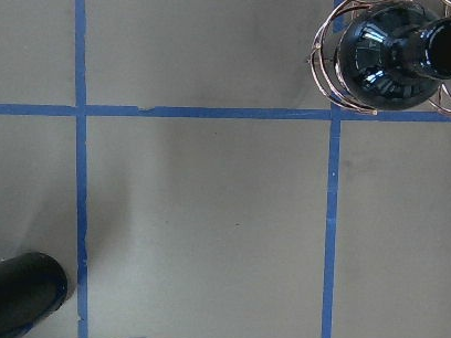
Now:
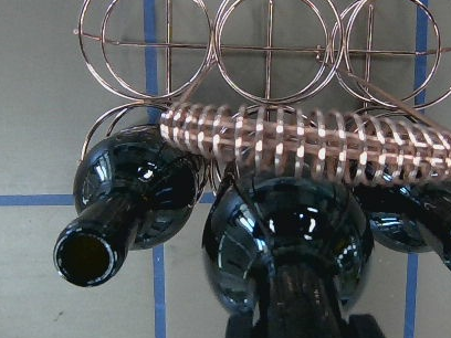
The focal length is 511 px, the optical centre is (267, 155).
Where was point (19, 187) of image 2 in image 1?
[209, 99]
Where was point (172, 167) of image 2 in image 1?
hidden
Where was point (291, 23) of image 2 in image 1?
out of view
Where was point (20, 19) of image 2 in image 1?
out of view
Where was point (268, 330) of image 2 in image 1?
on the gripper
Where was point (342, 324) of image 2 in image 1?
on the gripper
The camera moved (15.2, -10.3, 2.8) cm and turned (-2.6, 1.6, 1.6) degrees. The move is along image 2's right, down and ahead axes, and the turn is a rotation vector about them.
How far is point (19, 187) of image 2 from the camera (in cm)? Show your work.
Match in image 1: (209, 99)
Lens distortion: small
Without the rotation = (209, 99) rotated by (2.6, -1.6, -1.6) degrees = (192, 77)
Disparity in x = 192 - 19 = 173 px
Pixels from centre = 192 - 267 = -75 px
Depth = (focal length · move right - pixels from centre · move ahead) / disparity = (511 · 15.2 - (-75) · 2.8) / 173 = (7767.2 - (-210)) / 173 = 7977.2 / 173 = 46.1 cm
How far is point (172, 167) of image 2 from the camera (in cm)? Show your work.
Match in image 1: hidden, so can't triangulate
Depth ≈ 29.5 cm
